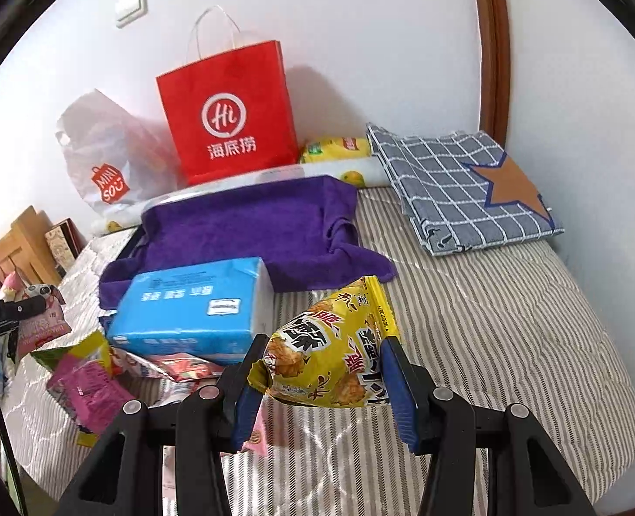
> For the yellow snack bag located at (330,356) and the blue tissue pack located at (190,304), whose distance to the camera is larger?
The blue tissue pack
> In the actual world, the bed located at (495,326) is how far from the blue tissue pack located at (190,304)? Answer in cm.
27.9cm
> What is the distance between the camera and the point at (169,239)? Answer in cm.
39.3cm
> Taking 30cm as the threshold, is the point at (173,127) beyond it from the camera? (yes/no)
Yes
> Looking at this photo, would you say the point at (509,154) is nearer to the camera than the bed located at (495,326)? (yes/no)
No
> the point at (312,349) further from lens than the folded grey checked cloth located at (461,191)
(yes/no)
No
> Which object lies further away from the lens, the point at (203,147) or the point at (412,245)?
The point at (203,147)
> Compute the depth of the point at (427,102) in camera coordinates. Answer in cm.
49.8cm
